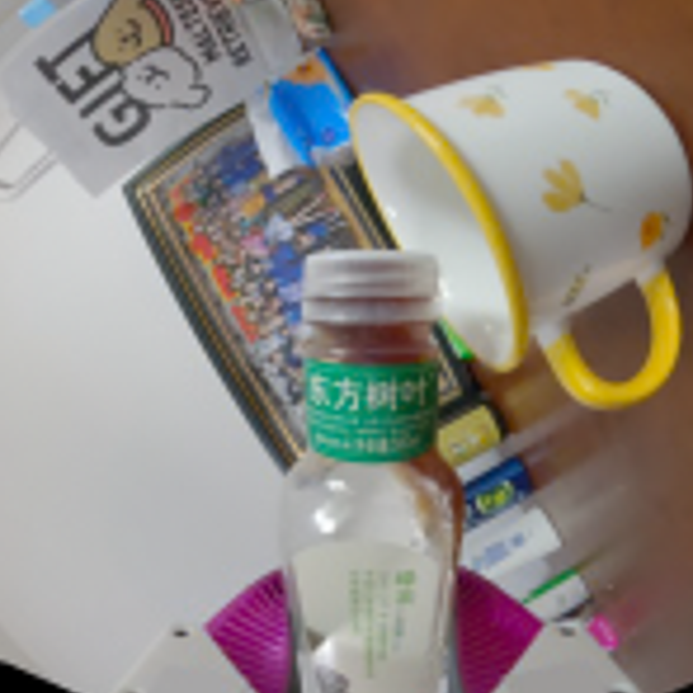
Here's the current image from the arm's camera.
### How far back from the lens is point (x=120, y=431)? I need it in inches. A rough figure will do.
Around 27 in

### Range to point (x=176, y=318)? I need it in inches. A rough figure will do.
Around 26 in

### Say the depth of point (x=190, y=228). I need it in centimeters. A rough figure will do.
Around 61 cm

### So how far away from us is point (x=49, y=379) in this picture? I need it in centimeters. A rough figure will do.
Around 68 cm

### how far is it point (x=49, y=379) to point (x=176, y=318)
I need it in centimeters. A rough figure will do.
Around 33 cm

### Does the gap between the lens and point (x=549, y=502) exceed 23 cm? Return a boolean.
True

